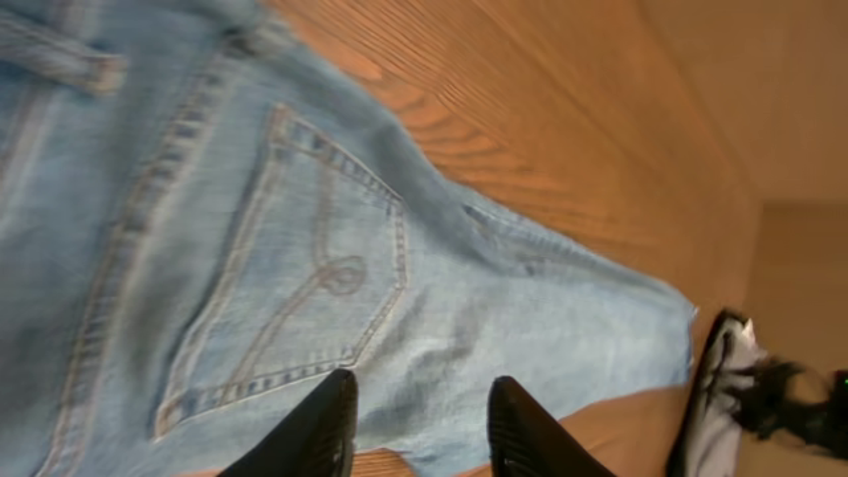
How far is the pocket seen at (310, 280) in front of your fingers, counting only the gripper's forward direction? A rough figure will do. 158 mm.
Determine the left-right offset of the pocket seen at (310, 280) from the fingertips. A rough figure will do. Left 71 mm.
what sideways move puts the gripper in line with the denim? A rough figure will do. Left 100 mm.
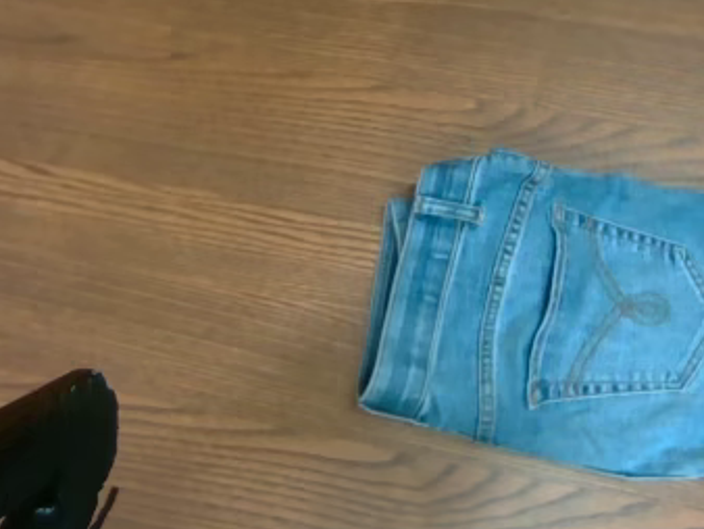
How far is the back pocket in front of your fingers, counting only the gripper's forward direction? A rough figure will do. 335 mm.
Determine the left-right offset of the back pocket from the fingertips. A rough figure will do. Right 144 mm.
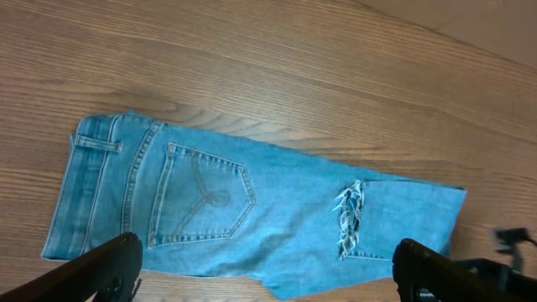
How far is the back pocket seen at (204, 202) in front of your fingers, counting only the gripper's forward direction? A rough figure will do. 267 mm.
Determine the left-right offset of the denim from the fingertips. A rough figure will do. Left 47 mm.
